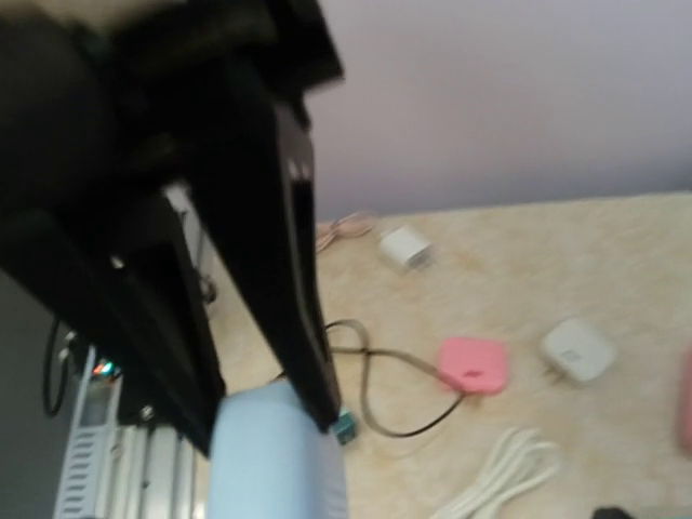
Depth check: which is nearer the camera, the surface at 23,132 or the surface at 217,418? surface at 23,132
How far away does the surface at 328,110 sit from the point where this was shot, in cm? Round it. 63
Depth-wise, the surface at 528,333 or the surface at 479,136: which comes first? surface at 528,333
How far is it from the surface at 479,136 over to the surface at 579,229, in cm? Round it. 17
